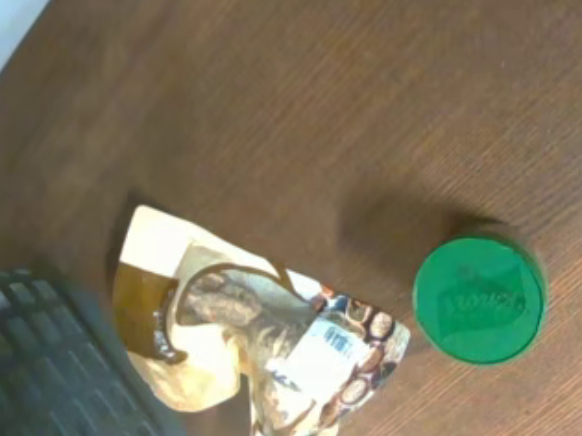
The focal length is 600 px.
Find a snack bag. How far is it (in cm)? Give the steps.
Location: (224, 316)
Opposite edges: (113, 303), (351, 411)
Size in the image = sqrt((351 - 113)^2 + (411 - 303)^2) = 261 px
Real size: about 18.2 cm
Distance from the camera = focal length * real size / size in the image = 600 * 18.2 / 261 = 41.8 cm
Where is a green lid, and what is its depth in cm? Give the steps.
Location: (479, 292)
Opposite edges: (414, 299), (545, 299)
Size in the image = 545 - 414 = 131 px
Real size: about 6.5 cm
Distance from the camera = focal length * real size / size in the image = 600 * 6.5 / 131 = 29.8 cm
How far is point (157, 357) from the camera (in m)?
0.415
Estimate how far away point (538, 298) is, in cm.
29.6
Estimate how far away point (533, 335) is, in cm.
29.6
